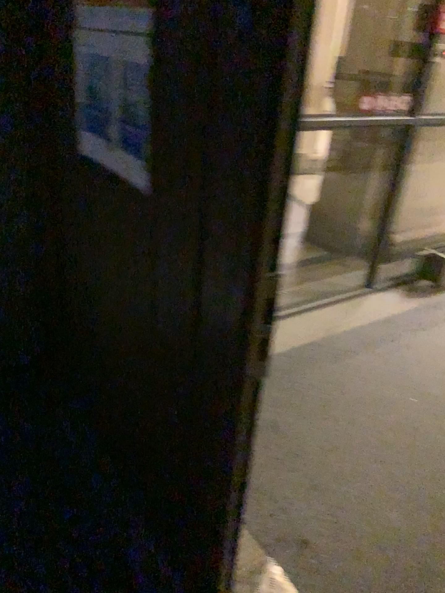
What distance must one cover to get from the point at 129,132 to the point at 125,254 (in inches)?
12.1

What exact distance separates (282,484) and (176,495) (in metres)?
0.72

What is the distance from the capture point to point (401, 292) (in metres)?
3.47

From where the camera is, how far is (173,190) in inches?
37.2

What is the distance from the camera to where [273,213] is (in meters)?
0.73

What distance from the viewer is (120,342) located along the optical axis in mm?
1398

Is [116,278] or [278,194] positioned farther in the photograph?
[116,278]

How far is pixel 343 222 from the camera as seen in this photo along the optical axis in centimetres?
412

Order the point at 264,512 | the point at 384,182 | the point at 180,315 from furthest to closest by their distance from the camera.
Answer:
the point at 384,182
the point at 264,512
the point at 180,315

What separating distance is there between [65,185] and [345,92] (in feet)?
9.40

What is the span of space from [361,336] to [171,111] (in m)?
2.26

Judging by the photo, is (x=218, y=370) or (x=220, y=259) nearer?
(x=220, y=259)

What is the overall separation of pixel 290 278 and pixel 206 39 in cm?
278

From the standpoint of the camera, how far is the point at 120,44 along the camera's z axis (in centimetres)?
107

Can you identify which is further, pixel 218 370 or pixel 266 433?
pixel 266 433

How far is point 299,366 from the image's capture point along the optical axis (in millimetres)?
2553

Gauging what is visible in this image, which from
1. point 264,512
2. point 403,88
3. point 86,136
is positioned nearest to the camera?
point 86,136

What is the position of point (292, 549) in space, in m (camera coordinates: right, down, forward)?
(0.23, 0.86, 1.63)

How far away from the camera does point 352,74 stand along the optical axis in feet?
12.1

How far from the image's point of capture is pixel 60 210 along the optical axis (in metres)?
1.67

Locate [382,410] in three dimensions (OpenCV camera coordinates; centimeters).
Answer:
(75, 56, 230)

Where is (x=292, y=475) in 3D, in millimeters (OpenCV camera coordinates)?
(274, 720, 1913)

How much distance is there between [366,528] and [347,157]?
9.83ft
